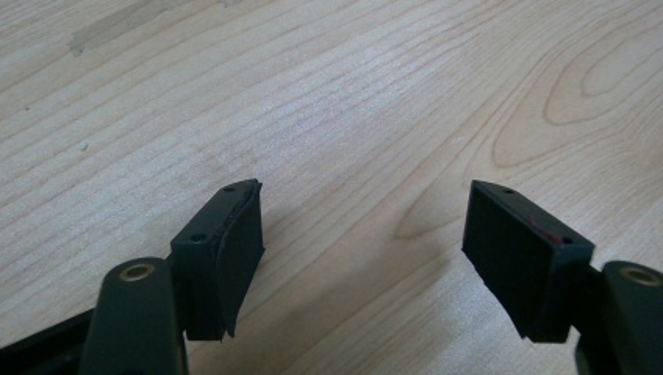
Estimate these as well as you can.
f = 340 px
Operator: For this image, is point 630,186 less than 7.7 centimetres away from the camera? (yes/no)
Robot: No.
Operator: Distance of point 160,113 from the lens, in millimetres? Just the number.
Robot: 118
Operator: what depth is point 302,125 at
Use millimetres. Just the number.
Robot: 123
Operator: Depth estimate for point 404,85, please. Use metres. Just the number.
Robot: 0.131
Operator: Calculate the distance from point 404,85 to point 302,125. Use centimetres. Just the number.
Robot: 4.3
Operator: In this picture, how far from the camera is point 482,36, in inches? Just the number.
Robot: 5.5
